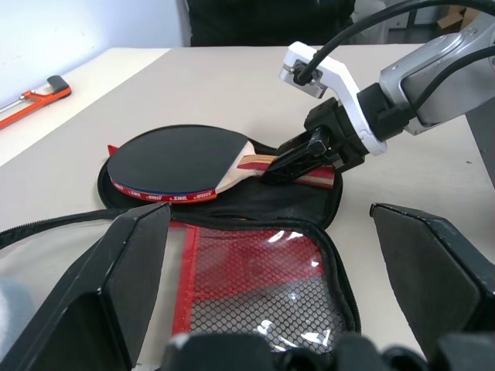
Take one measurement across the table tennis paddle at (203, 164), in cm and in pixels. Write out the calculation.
Physical size ~ 18.3 cm
Edge pixels: (107, 164), (268, 164)
Size in pixels = 268 - 107 = 161 px
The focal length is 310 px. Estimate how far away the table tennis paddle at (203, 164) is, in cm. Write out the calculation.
Distance from the camera = focal length * physical size / size in pixels = 310 * 18.3 / 161 = 35.2 cm
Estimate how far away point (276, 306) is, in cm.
20.6
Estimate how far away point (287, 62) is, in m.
0.262
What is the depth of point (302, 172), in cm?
30.4
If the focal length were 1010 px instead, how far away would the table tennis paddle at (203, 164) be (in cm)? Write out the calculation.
Distance from the camera = focal length * physical size / size in pixels = 1010 * 18.3 / 161 = 114.8 cm
